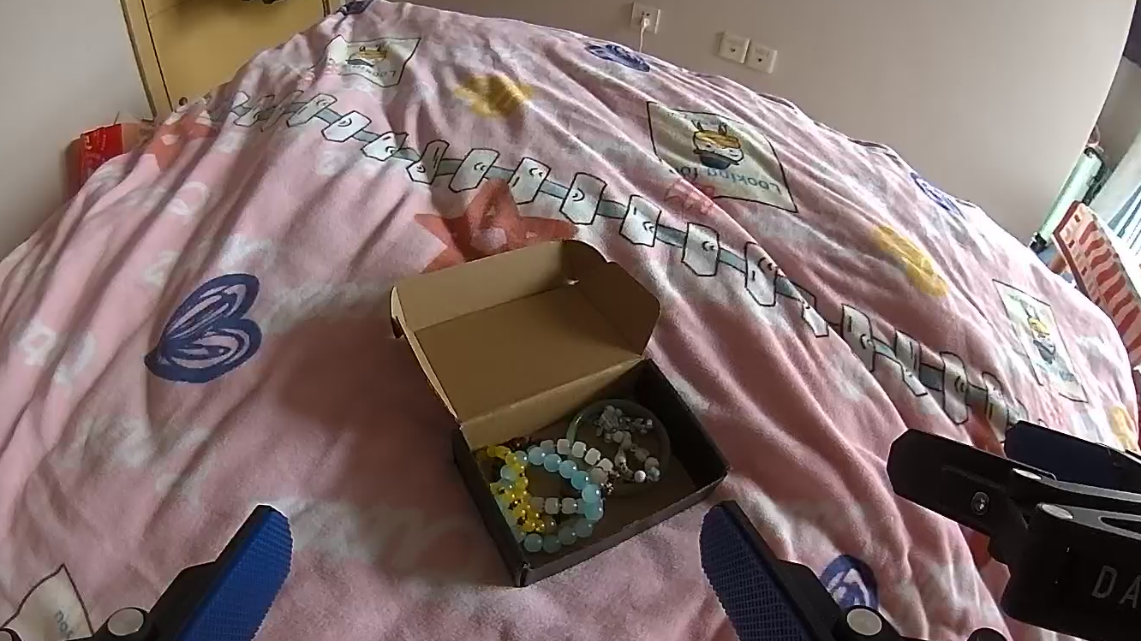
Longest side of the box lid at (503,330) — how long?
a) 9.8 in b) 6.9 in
b

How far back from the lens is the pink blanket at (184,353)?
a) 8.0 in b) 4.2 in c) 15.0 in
c

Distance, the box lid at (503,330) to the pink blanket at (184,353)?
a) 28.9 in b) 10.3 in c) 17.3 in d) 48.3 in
b

